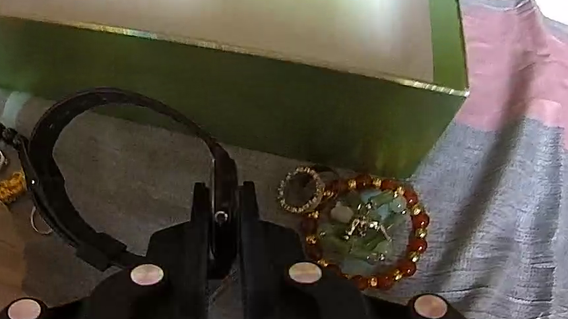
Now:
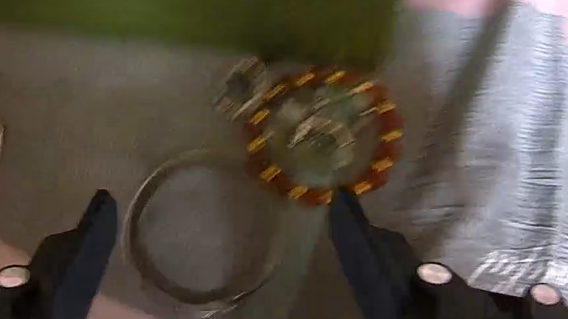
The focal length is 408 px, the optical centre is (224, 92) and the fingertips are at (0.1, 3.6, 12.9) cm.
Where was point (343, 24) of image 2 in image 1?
[386, 139]
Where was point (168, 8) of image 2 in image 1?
[225, 110]
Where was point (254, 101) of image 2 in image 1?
[306, 202]
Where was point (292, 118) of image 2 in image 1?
[341, 219]
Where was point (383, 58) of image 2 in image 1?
[415, 168]
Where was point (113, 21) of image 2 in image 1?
[173, 117]
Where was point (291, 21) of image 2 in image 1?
[341, 134]
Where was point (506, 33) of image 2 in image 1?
[517, 147]
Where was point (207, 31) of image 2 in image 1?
[261, 135]
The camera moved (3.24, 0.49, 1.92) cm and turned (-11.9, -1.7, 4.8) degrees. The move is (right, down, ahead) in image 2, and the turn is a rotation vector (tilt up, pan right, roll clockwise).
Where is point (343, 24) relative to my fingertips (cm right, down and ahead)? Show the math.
Match in image 1: (386, 139)
Lens distortion: too large to triangulate
Depth ≈ 13.9 cm
Right of the camera ≈ 4.2 cm
Down from the camera ≈ -2.4 cm
From the fingertips = (right, down, depth) - fingertips = (4.2, -2.4, 13.9) - (0.1, 3.6, 12.9) = (4.1, -6.0, 1.0) cm
Between the fingers? no
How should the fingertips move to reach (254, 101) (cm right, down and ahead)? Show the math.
Match in image 1: (306, 202)
Lens distortion: small
With the camera's turn undone = (306, 202) rotated by (11.9, 1.7, -4.8) degrees = (321, 108)
Parallax in x = 321 - 254 = 67 px
Pixels from centre = 321 - 224 = 97 px
Depth = (focal length * move right - pixels from centre * move ahead) / parallax = (408 * 3.24 - 97 * 1.92) / 67 = (1321.92 - 186.24) / 67 = 1135.68 / 67 = 17.0 cm
Right of the camera = (x - centre x) * depth / focal length = (254 - 224) * 17.0 / 408 = 1.2 cm
Down from the camera = (y - centre y) * depth / focal length = (101 - 92) * 17.0 / 408 = 0.4 cm
From the fingertips = (right, down, depth) - fingertips = (1.2, 0.4, 17.0) - (0.1, 3.6, 12.9) = (1.1, -3.2, 4.1) cm
Between the fingers? no
